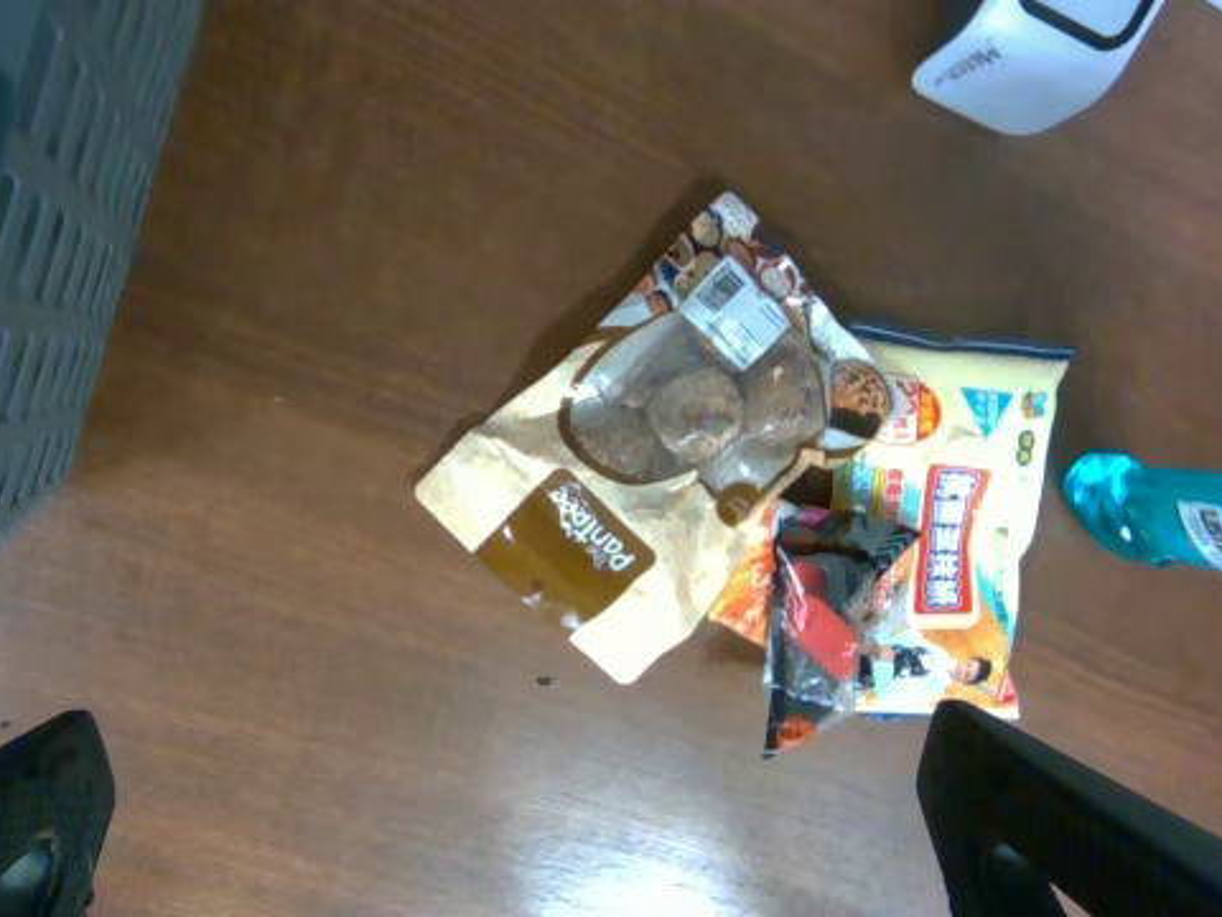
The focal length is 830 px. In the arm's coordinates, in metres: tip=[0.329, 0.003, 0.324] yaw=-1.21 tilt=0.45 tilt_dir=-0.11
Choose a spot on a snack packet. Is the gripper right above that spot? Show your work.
Snack packet: pixel (602, 492)
Going straight down, the gripper lands at: (380, 484)
Error right in the picture ~ 0.108 m
Error up in the picture ~ -0.002 m
Picture right, in the arm's axes = (cos(yaw), sin(yaw)) = (cos(-1.21), sin(-1.21)) = (0.353, -0.936)
Picture up, in the arm's axes = (-sin(yaw), cos(yaw)) = (0.936, 0.353)
Move = error right * picture right + error up * picture up = 0.108 * (0.353, -0.936) + (-0.002) * (0.936, 0.353) = (0.036, -0.102) m
New position = tip + move = (0.329, 0.003) + (0.036, -0.102) = (0.365, -0.099) m
Distance to move = sqrt(0.036**2 + (-0.102)**2) = 0.108 m
Lined up (within 0.02 m)? 0.108 >= 0.02, so no
